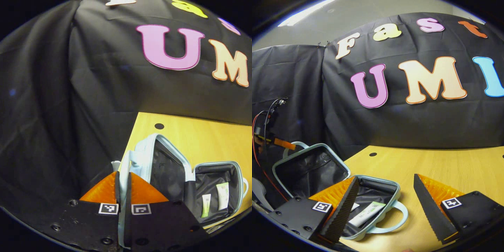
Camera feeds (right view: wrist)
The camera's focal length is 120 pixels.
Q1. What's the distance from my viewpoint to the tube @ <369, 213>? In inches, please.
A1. Approx. 9.8 inches.

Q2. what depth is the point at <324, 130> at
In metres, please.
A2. Approx. 0.986 metres.

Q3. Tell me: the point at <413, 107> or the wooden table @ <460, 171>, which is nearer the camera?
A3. The wooden table @ <460, 171>.

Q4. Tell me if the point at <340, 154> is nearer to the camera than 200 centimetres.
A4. Yep.

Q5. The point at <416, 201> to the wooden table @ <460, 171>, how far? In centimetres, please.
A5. Approx. 26.6 centimetres.

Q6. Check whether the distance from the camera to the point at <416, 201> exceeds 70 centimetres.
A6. Nope.

